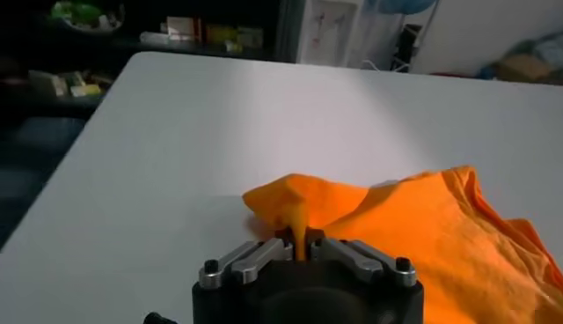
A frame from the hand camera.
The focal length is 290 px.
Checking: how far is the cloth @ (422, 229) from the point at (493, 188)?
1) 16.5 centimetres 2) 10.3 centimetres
1) 16.5 centimetres
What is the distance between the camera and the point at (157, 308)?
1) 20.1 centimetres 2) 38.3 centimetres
1) 20.1 centimetres
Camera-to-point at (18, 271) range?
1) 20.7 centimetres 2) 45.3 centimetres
1) 20.7 centimetres
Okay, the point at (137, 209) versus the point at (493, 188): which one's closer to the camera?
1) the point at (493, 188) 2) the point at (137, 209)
2) the point at (137, 209)
